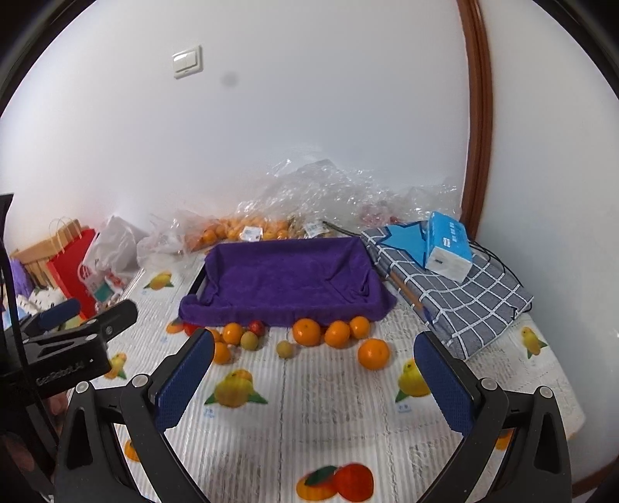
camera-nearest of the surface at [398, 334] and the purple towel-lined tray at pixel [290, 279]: the surface at [398, 334]
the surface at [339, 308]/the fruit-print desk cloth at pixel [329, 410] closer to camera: the fruit-print desk cloth at pixel [329, 410]
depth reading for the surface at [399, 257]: 42.4 cm
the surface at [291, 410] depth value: 25.1 cm
